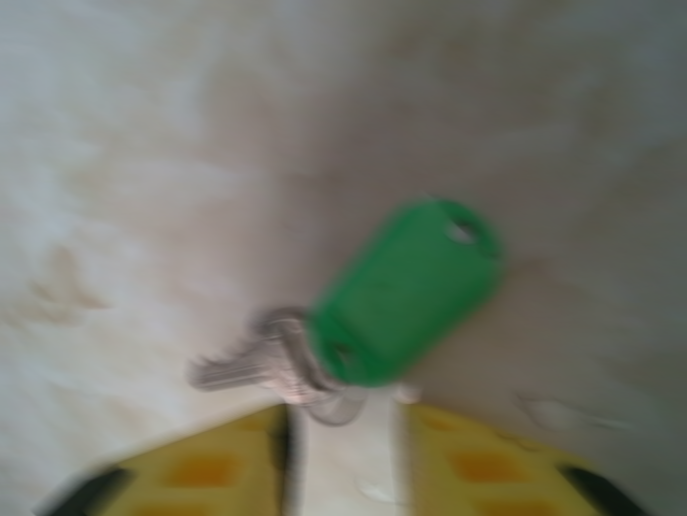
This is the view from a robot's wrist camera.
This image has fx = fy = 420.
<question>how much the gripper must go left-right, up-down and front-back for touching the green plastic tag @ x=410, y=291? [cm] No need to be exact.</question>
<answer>right 1, up 3 and forward 0</answer>
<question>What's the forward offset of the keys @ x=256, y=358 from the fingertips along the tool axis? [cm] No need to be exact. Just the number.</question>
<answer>2</answer>
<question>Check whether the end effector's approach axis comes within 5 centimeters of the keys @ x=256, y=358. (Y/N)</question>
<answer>Y.</answer>
